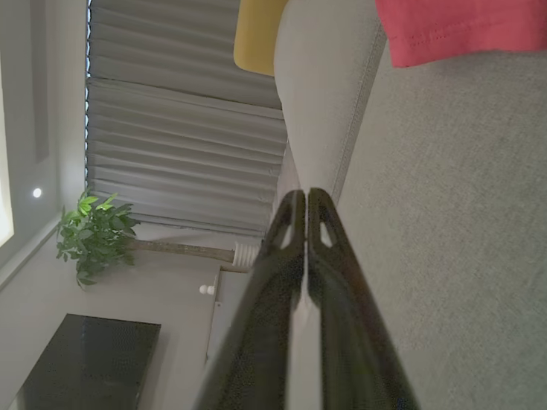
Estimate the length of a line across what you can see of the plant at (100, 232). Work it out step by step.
True span ≈ 71.2 cm
Endpoints: (57, 254), (131, 217)
Span in the image = √((131 − 57)² + (254 − 217)²) = 83 px
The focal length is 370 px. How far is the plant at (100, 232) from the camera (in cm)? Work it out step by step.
Distance from the camera = focal length × true span / span in the image = 370 × 71.2 / 83 = 317.4 cm
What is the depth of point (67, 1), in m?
3.274
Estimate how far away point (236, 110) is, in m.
3.796
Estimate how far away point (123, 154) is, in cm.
391.6
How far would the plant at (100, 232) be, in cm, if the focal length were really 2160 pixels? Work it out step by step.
Distance from the camera = focal length × true span / span in the image = 2160 × 71.2 / 83 = 1852.9 cm
